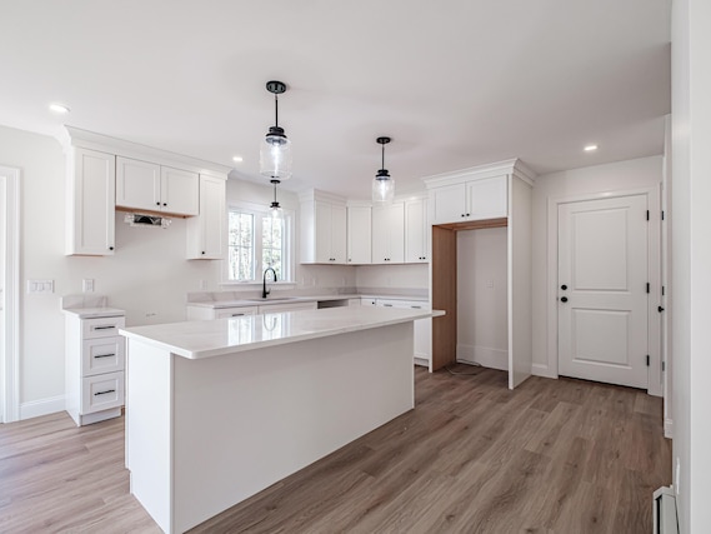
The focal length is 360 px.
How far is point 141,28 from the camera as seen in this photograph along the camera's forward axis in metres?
1.81

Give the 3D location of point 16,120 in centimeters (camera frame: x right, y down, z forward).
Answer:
(-275, -118, 290)

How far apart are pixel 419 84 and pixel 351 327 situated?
1.62m

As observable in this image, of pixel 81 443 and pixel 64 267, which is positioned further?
pixel 64 267

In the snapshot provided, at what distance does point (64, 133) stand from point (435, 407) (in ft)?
13.4

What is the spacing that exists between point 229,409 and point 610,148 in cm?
402

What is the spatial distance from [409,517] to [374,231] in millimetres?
4254

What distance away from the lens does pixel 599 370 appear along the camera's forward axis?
161 inches

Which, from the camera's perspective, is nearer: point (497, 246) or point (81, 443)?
point (81, 443)

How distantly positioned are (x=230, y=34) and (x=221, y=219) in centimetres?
256

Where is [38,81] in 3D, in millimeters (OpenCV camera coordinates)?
(-2047, -1191, 2307)

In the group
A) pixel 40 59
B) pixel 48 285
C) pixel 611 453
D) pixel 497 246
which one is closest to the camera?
pixel 40 59

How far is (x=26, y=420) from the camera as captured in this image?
3066mm

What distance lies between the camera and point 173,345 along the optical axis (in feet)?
5.11

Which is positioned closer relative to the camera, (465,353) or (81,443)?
(81,443)

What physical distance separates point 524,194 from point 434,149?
1.42 meters

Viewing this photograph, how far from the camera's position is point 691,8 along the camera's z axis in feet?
3.27

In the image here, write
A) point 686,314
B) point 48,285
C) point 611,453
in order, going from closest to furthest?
1. point 686,314
2. point 611,453
3. point 48,285

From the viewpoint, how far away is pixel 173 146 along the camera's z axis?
3.47m

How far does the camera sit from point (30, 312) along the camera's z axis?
3146mm

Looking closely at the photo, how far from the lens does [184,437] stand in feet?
5.72

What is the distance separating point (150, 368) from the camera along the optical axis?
5.97 ft

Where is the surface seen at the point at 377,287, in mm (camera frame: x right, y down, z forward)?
(372, 338, 6086)
